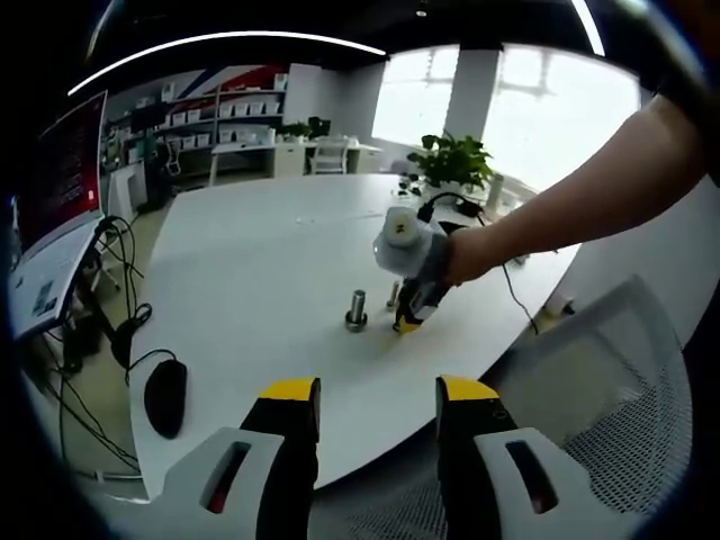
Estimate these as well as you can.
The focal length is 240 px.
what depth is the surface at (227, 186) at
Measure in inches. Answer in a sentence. The camera is separated from the surface at (227, 186) by 35.2in.
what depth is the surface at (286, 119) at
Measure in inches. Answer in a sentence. The camera is separated from the surface at (286, 119) by 189.1in.
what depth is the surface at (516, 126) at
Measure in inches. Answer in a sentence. The camera is separated from the surface at (516, 126) by 90.6in.
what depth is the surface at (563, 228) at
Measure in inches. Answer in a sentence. The camera is separated from the surface at (563, 228) by 7.9in.
